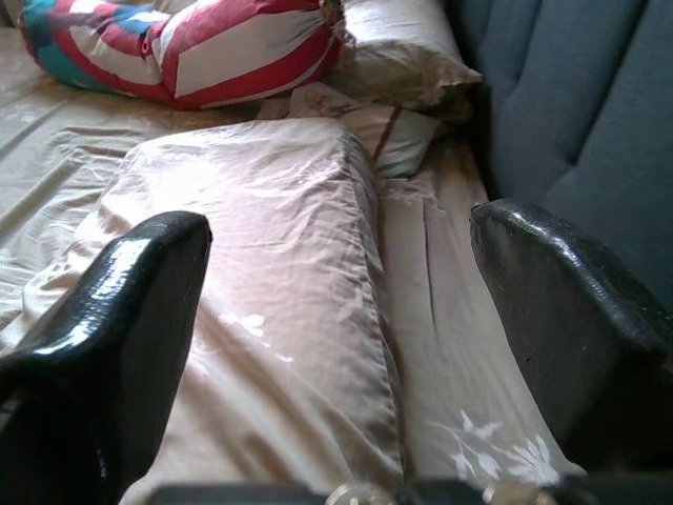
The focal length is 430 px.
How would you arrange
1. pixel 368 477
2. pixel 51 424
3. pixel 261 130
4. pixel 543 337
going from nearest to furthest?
1. pixel 51 424
2. pixel 543 337
3. pixel 368 477
4. pixel 261 130

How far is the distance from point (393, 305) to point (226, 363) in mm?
261

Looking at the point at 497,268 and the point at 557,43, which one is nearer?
the point at 497,268

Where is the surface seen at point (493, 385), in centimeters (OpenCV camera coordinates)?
(17.6, 15.8, 46.6)

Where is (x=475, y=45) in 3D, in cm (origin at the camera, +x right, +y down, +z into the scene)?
(29.2, -41.4, 87.4)

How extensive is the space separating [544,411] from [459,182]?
0.745m

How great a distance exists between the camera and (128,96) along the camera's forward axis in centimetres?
102.5

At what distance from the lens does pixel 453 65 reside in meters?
0.765

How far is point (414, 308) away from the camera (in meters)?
0.537

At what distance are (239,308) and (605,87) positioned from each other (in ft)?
1.386

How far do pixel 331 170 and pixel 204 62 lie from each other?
0.440 m

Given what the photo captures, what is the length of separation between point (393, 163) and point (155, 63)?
0.576 m

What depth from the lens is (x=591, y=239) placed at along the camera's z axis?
0.073 metres

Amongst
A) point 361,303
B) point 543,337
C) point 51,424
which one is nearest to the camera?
point 51,424

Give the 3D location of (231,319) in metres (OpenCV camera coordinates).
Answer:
(-0.090, 0.065, 0.363)

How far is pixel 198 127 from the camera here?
2.989ft

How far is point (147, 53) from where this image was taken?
0.914 meters

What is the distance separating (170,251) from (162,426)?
3.3 cm

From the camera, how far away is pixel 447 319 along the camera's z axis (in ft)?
1.748

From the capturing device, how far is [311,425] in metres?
0.283

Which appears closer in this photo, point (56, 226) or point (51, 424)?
point (51, 424)

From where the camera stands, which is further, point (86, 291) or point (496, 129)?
point (496, 129)

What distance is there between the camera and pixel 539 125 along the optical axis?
557mm
